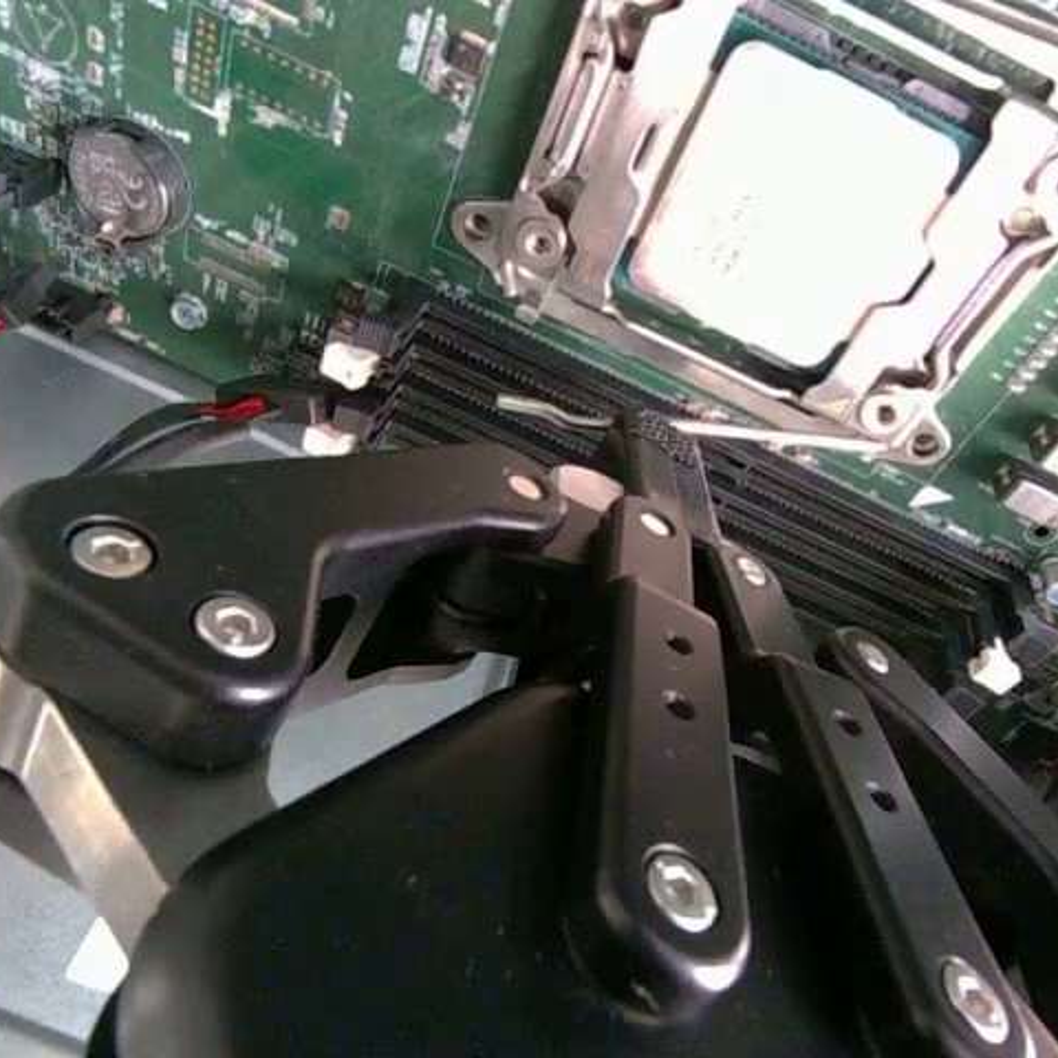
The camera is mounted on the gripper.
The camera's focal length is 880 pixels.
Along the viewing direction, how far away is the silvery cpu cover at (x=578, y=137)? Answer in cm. 13.9 cm
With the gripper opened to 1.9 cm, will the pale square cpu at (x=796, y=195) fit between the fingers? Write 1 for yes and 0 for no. 0
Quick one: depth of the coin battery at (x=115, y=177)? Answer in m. 0.162 m
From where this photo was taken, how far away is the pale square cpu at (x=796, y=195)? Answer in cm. 13.6 cm
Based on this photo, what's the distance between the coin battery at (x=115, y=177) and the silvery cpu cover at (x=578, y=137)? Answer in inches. 3.5 in
